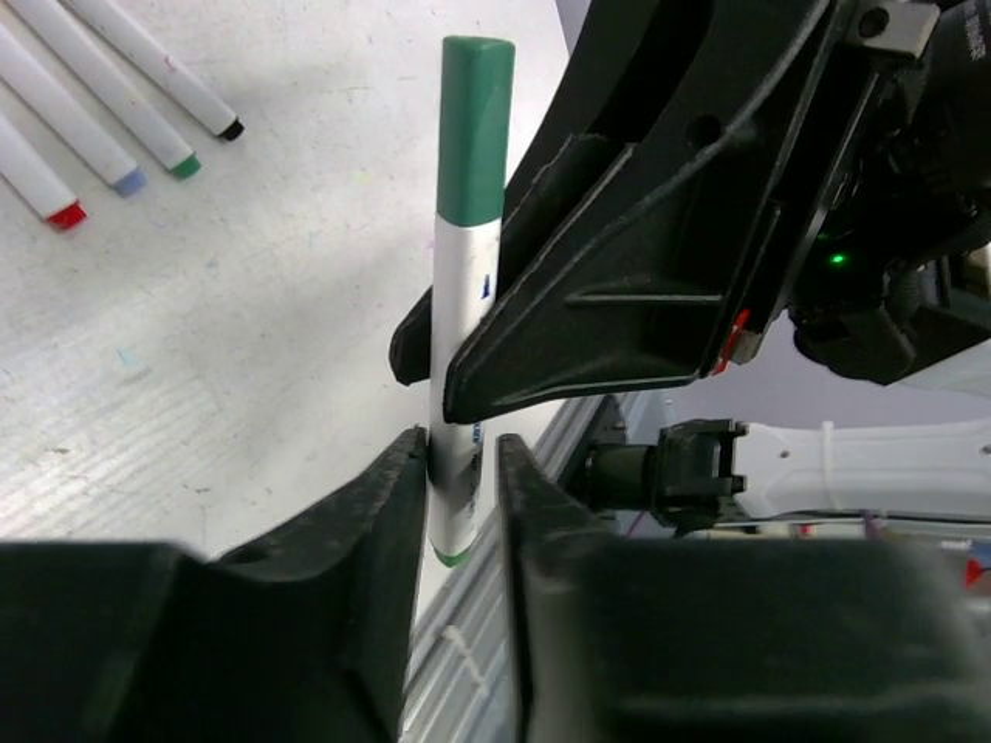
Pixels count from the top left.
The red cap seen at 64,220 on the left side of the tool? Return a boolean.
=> True
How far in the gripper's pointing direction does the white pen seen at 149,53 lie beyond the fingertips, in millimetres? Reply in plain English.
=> For the fingertips to be even with the white pen seen at 149,53, the arm must advance 165 mm.
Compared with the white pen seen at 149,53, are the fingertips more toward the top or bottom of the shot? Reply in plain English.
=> The fingertips are nearer the bottom of the shot than the white pen seen at 149,53.
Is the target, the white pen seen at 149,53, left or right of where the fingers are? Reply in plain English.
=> To bring the tool in line with the white pen seen at 149,53, nudge it left.
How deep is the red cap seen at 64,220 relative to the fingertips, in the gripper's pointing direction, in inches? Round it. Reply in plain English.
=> The approach-axis offset between the TCP and the red cap seen at 64,220 is 4 in.
